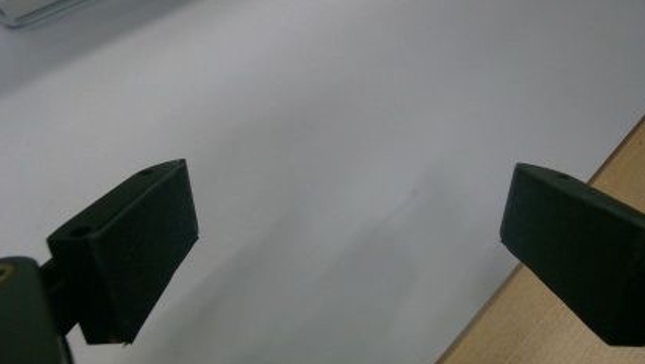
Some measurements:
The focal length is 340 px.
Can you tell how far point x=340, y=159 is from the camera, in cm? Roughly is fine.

roughly 15 cm

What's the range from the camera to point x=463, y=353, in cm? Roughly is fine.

roughly 11 cm

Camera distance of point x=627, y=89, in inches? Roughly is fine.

roughly 7 in

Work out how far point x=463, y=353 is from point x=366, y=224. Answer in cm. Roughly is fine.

roughly 6 cm

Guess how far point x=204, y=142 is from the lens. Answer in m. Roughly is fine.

roughly 0.15 m

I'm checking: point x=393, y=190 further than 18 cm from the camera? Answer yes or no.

no

